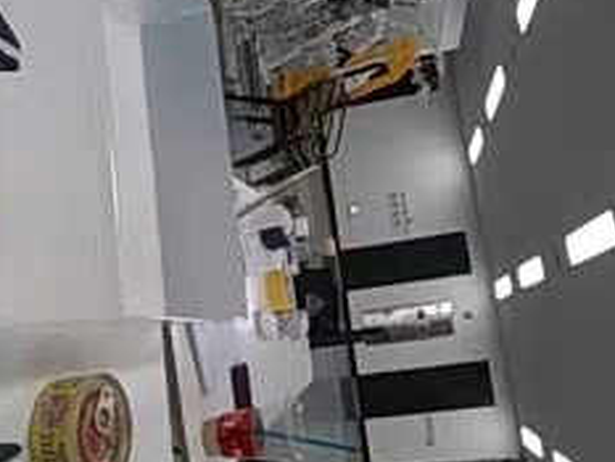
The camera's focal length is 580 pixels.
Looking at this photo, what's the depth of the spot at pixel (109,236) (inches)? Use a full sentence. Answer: The camera is separated from the spot at pixel (109,236) by 12.1in.
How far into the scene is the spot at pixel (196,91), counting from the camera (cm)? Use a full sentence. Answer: Seen from the camera, the spot at pixel (196,91) lies at a depth of 60.1cm.
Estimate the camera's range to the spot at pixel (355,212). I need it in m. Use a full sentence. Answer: The spot at pixel (355,212) lies at roughly 8.235m from the camera.
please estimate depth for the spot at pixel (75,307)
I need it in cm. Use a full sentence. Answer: From the viewpoint of this photo, the spot at pixel (75,307) is 30.4cm away.
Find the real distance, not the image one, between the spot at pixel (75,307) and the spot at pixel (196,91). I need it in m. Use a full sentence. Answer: The 3D distance between the spot at pixel (75,307) and the spot at pixel (196,91) comes to 0.352m.
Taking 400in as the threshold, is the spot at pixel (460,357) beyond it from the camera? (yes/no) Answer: No.
